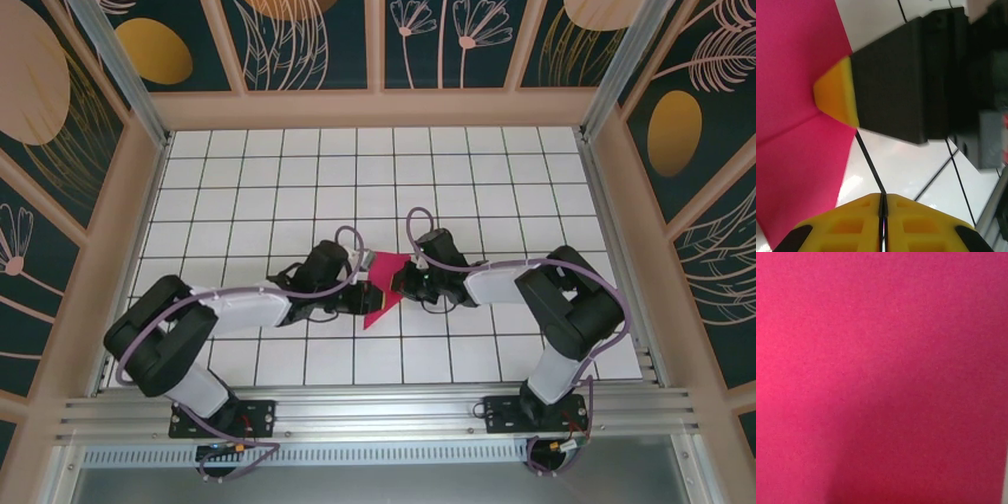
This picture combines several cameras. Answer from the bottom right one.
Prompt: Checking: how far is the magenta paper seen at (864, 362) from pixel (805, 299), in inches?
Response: 0.9in.

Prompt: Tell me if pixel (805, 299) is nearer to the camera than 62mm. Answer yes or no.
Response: No.

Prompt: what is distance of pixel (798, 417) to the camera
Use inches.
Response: 3.7in.

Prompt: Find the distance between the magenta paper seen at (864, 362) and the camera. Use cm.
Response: 8.0cm.

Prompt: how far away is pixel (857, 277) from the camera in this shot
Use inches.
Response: 3.1in.

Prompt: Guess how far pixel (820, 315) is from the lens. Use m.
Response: 0.084m.

